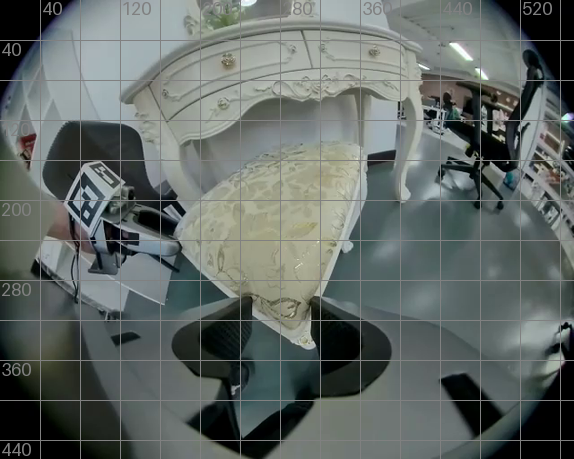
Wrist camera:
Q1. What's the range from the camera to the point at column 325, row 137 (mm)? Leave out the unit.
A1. 737

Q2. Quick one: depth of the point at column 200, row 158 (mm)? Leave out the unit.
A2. 572

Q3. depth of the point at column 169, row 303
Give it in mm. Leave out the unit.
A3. 552

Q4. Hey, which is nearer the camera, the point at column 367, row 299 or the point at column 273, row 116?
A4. point at column 367, row 299

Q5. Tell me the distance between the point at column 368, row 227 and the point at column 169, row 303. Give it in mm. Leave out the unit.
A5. 1112

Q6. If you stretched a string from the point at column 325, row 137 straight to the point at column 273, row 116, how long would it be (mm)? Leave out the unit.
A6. 339

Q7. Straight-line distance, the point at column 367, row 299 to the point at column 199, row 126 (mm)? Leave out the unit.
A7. 735

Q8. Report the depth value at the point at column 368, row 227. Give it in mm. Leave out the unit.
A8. 592

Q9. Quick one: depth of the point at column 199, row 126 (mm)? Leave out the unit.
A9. 252

